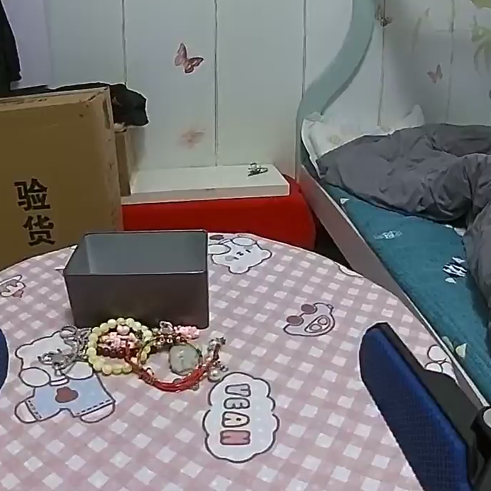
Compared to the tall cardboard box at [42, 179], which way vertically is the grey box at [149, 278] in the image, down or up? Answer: down
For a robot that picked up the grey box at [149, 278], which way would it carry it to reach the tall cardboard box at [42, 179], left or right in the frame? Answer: left
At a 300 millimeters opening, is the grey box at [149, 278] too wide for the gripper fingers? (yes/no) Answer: no
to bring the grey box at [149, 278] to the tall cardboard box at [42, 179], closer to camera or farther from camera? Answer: farther
